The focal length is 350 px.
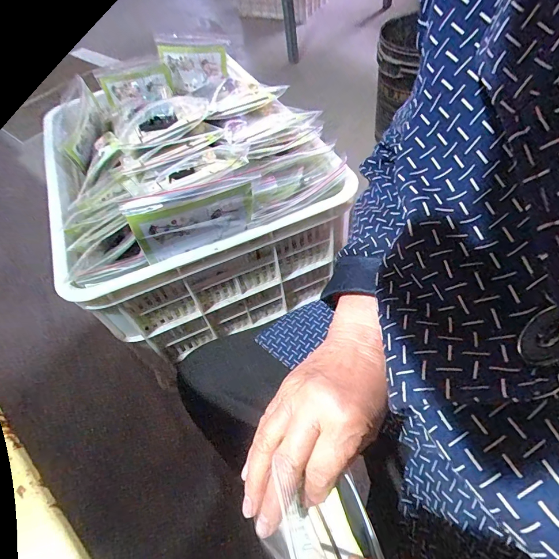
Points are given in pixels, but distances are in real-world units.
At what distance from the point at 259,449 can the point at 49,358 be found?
160.3cm

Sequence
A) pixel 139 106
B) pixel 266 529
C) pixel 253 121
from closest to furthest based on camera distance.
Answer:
pixel 266 529
pixel 253 121
pixel 139 106

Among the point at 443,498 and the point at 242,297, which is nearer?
the point at 443,498

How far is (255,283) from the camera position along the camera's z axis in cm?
54.7

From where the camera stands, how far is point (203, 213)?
15.96 inches

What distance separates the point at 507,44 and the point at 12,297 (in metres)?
1.665

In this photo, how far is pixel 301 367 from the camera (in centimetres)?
26.7

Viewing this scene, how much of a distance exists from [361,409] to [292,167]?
0.342 m

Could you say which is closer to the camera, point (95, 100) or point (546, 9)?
point (546, 9)

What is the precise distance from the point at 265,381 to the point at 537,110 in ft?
1.440

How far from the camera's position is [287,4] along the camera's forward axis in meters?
1.884

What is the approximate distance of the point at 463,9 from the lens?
0.180m

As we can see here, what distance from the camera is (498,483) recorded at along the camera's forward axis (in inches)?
5.25

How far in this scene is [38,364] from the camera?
1479mm

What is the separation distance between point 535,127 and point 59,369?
70.42 inches

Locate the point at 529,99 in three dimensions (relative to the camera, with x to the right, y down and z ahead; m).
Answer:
(0.094, -0.068, 0.134)

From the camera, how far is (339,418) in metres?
0.218

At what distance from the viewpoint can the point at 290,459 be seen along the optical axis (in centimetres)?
22.4

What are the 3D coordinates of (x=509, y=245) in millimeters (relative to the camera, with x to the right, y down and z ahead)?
(102, -15, 158)

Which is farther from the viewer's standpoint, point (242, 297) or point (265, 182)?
point (242, 297)

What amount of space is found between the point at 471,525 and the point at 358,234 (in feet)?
0.788

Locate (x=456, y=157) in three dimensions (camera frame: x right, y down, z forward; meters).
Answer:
(0.095, -0.066, 0.190)

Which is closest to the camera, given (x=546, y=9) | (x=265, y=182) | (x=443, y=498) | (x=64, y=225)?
(x=546, y=9)
